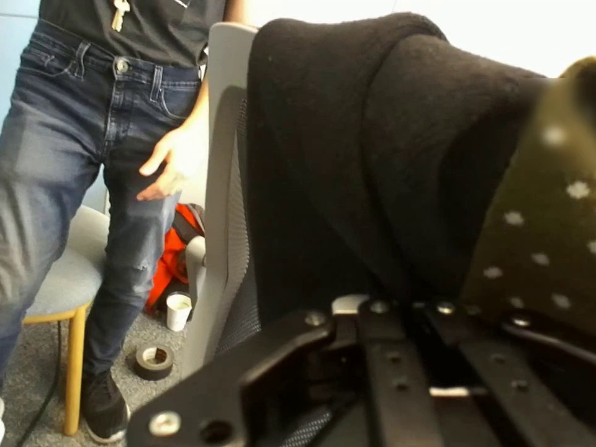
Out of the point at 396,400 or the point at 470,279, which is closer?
the point at 396,400

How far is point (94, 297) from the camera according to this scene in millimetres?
1039

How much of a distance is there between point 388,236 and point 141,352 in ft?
4.75

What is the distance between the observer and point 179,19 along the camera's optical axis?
0.72 meters

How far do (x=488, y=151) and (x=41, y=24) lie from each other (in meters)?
0.80

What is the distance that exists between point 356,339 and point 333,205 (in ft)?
0.13

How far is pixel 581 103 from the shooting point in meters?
0.09

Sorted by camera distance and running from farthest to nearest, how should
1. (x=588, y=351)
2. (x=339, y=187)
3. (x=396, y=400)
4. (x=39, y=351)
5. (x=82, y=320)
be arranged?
1. (x=39, y=351)
2. (x=82, y=320)
3. (x=339, y=187)
4. (x=588, y=351)
5. (x=396, y=400)

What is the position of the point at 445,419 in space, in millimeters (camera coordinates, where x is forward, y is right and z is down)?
(87, 28, 38)

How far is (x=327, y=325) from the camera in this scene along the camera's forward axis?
0.12 meters

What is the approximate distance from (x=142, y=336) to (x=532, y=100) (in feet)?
5.25

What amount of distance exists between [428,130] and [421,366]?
0.06 m

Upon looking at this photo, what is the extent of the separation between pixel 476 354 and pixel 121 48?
740 mm

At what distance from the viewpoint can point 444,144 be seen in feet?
0.36

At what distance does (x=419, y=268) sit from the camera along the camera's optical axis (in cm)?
12.8

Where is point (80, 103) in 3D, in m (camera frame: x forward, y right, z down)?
(0.725, -0.343, -0.189)

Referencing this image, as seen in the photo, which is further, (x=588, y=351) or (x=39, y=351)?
(x=39, y=351)

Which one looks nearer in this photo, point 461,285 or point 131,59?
point 461,285

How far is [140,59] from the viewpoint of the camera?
715 millimetres

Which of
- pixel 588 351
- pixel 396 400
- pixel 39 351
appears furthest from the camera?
pixel 39 351

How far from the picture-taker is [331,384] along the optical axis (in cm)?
12.3

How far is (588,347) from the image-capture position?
10.6 centimetres

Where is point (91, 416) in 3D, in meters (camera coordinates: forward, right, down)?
(1.184, -0.534, 0.501)
